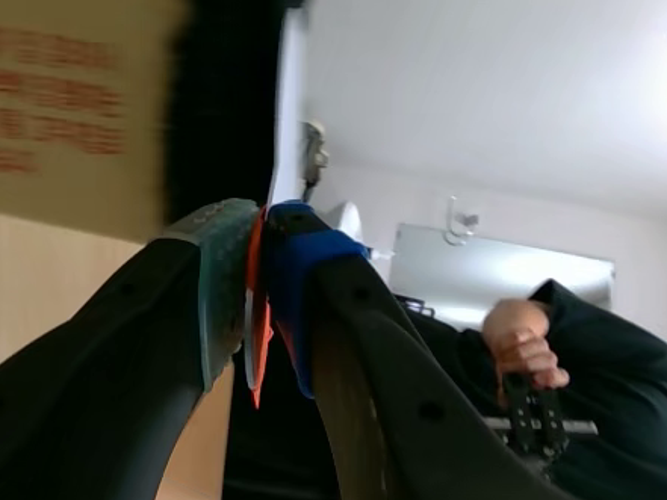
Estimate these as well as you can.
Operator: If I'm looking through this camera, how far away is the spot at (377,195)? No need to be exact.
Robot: It's 271 cm away.
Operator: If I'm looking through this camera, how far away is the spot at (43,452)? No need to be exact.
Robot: It's 6 cm away.
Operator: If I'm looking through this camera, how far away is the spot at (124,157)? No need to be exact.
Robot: It's 13 cm away.
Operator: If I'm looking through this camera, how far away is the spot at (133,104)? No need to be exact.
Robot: It's 12 cm away.
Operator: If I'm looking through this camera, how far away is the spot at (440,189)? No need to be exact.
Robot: It's 267 cm away.
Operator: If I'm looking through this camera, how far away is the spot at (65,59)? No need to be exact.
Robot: It's 12 cm away.
